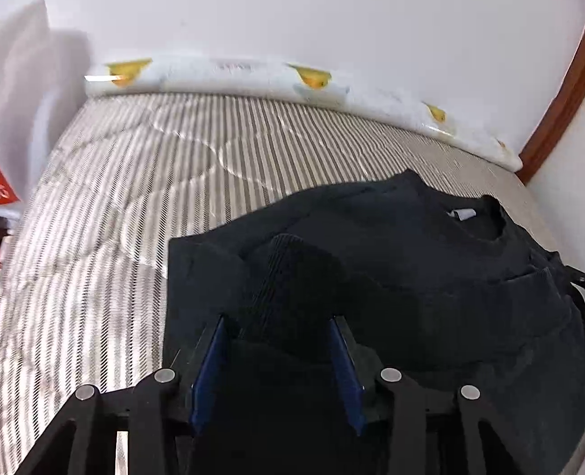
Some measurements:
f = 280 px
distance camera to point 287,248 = 0.152 m.
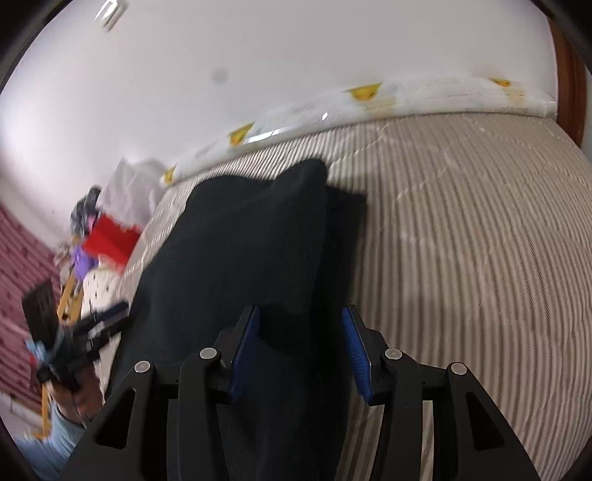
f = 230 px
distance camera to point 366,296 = 0.175 m.
